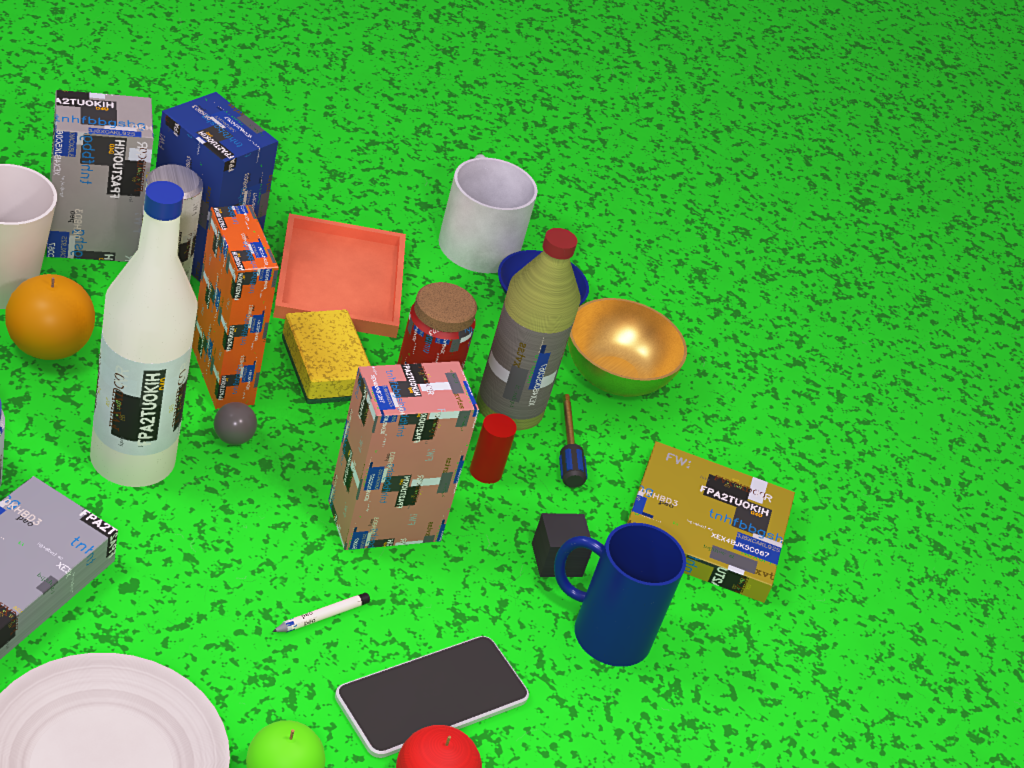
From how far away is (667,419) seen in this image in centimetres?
185.2

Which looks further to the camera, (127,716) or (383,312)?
(383,312)

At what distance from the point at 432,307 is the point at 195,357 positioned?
25.8cm

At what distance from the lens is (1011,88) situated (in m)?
2.52

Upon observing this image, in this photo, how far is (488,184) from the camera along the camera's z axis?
1.99m

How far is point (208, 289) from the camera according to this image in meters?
1.70

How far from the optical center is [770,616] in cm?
168.3

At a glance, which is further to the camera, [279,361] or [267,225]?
[267,225]

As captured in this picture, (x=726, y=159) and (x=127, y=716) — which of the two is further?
(x=726, y=159)

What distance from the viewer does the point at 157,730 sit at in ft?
4.72

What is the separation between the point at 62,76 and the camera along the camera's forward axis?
6.727 feet

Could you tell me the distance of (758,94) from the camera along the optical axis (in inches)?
92.79

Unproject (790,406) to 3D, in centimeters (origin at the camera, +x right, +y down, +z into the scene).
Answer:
(29.1, 2.3, 191.1)

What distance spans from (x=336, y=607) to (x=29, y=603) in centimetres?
25.8

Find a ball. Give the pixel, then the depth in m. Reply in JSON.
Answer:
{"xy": [235, 423], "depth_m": 1.663}

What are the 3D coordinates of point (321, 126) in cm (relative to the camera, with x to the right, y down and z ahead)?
(-21.8, -29.4, 209.1)

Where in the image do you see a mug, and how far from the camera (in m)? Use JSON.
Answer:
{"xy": [621, 600], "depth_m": 1.544}

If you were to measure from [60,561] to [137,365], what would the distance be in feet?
0.57

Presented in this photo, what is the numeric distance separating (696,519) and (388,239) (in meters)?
0.47
